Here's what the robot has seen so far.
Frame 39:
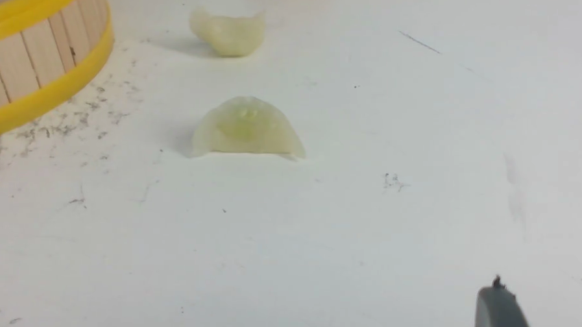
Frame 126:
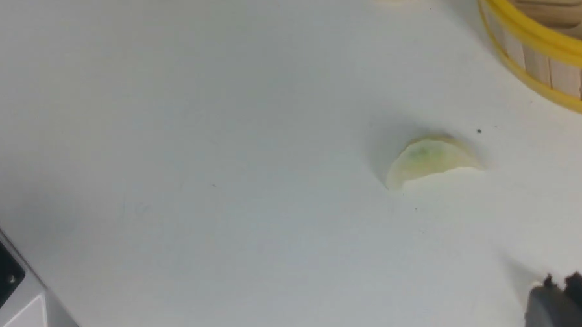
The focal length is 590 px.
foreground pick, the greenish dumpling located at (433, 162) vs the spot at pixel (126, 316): greenish dumpling located at (433, 162)
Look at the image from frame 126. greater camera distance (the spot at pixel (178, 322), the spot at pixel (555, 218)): spot at pixel (178, 322)
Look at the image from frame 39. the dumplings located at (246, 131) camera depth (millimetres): 327
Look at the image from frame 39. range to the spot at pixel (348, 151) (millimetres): 333
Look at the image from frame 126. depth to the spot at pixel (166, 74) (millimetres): 523
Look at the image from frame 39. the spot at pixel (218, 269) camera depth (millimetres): 271
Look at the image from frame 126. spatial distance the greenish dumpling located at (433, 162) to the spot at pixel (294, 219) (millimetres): 104
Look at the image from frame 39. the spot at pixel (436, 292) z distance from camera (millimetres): 258
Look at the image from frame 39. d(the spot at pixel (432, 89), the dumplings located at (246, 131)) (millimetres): 131
